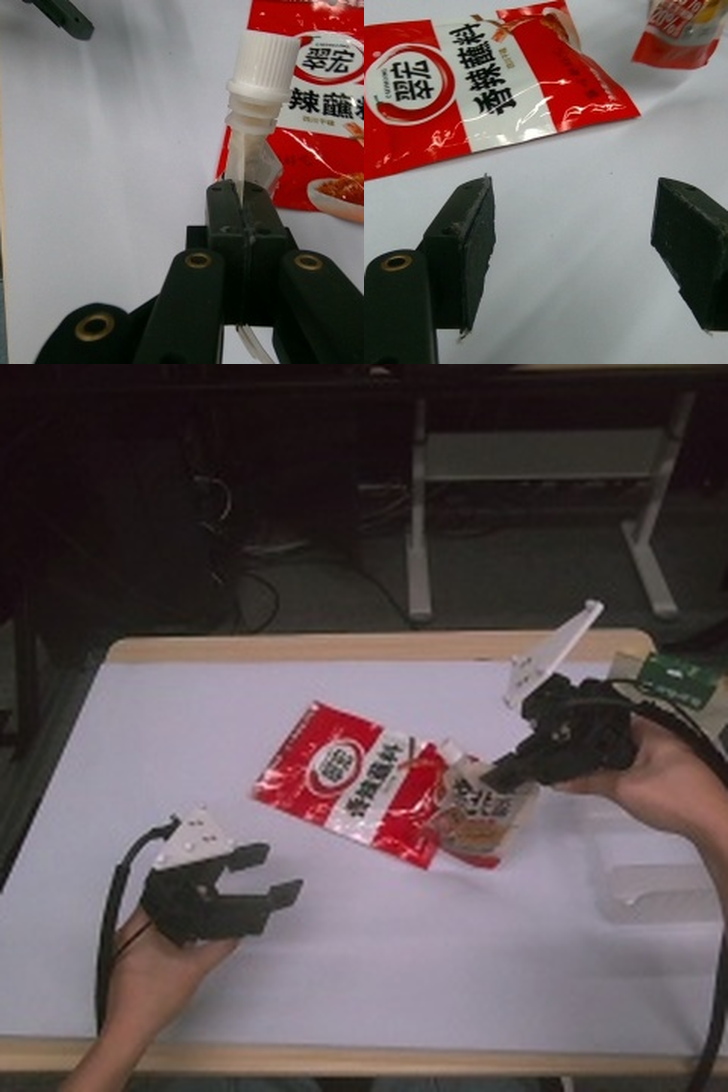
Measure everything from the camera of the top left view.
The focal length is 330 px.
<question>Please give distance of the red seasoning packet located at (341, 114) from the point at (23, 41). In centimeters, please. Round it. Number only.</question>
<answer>32</answer>
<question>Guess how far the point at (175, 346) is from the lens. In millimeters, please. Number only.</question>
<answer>50</answer>
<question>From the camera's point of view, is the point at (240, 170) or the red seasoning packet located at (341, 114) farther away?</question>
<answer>red seasoning packet located at (341, 114)</answer>
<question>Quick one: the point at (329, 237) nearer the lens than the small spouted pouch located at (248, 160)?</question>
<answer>no</answer>
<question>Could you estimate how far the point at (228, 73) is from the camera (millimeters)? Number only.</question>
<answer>312</answer>
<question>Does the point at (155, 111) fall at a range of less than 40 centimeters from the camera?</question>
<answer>yes</answer>
